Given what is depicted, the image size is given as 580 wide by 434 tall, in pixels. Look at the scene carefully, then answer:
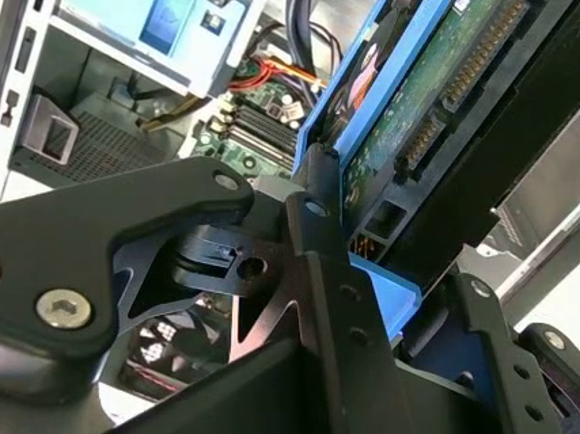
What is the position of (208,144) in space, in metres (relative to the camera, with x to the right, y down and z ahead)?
(-0.071, -0.063, 0.481)

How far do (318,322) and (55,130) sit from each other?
0.297 metres

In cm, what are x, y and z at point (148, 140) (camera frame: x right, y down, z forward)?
(-11.6, -6.3, 45.6)

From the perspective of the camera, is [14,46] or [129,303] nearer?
[129,303]

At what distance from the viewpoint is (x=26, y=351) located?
0.064m

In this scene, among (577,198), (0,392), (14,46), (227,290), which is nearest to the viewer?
(0,392)

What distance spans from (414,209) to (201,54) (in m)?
0.194

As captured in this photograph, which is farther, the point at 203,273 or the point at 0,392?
the point at 203,273

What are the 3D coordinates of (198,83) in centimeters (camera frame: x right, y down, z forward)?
(-4.9, -7.3, 30.0)

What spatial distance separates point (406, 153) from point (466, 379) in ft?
0.171

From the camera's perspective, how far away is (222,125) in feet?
1.490

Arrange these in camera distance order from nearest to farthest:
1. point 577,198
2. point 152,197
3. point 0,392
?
point 0,392, point 152,197, point 577,198

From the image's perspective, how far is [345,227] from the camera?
137 mm

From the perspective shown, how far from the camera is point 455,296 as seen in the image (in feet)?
0.394

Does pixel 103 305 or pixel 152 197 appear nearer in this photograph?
pixel 103 305

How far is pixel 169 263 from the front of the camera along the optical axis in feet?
0.359

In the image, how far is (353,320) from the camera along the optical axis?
0.085 metres

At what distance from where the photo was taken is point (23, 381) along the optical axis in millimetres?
66

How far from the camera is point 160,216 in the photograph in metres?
0.094

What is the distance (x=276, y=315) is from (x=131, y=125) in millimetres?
395

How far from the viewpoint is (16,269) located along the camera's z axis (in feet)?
0.237

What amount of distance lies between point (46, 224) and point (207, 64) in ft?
0.730

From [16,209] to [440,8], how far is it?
10.6 centimetres
